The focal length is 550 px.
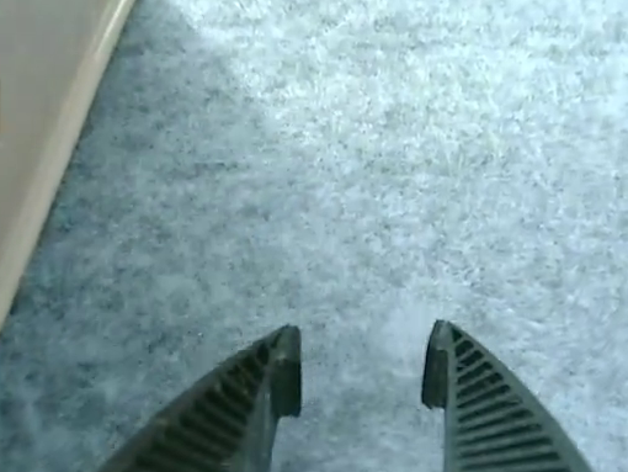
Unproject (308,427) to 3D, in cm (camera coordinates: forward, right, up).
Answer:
(14.6, -0.1, -5.0)

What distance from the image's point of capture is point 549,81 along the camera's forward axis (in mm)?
178

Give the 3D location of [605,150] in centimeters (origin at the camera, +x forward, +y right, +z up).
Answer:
(17.4, 9.3, 2.7)

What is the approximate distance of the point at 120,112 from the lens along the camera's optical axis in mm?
164

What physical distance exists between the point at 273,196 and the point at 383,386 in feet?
0.202

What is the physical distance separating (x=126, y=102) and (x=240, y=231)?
5.1cm

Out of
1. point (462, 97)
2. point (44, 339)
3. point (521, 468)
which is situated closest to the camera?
point (521, 468)

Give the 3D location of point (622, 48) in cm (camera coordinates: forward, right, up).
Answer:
(18.4, 10.4, 6.3)

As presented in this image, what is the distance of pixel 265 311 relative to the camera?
0.153 meters

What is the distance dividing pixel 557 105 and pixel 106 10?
0.460 feet

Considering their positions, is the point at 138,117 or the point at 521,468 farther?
the point at 138,117

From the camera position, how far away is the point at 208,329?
151 mm

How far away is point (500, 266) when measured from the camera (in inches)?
6.33

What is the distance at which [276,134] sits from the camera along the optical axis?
166 mm

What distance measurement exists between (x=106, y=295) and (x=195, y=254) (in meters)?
0.025

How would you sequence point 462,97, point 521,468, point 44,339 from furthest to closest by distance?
point 462,97 > point 44,339 > point 521,468

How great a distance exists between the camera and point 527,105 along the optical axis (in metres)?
0.175

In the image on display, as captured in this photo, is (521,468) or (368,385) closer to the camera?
(521,468)

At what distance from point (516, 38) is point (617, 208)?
6.4 cm

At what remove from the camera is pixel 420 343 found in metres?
0.154

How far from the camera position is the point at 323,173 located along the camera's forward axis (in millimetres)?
164

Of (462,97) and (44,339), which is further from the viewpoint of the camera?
(462,97)

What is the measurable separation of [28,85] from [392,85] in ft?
0.329
